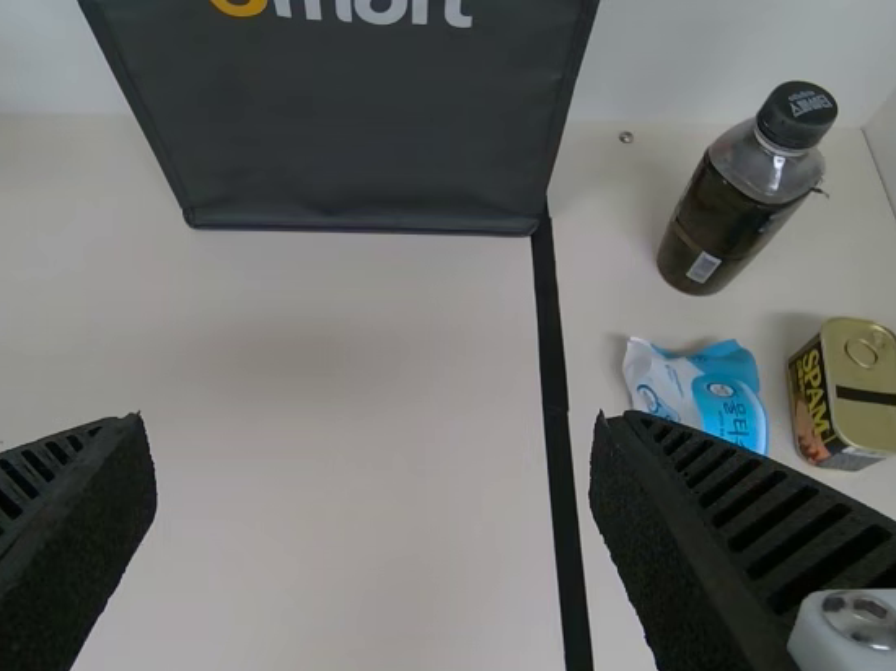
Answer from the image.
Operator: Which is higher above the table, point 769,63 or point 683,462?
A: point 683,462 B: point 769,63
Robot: A
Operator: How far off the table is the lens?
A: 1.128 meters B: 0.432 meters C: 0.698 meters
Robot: B
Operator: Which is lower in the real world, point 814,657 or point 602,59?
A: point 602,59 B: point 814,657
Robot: A
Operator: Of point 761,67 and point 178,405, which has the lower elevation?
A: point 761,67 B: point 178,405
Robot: B
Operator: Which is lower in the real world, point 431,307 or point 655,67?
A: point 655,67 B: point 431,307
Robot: B
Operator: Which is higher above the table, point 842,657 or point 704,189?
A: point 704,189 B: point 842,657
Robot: B
